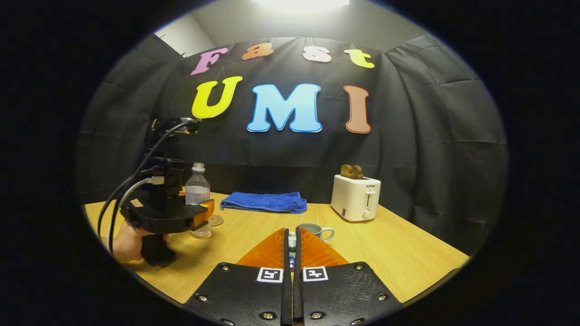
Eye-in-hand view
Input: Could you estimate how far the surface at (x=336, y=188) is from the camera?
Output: 22.6 in
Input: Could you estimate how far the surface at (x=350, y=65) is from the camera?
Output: 24.4 in
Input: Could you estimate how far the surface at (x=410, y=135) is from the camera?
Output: 21.9 in
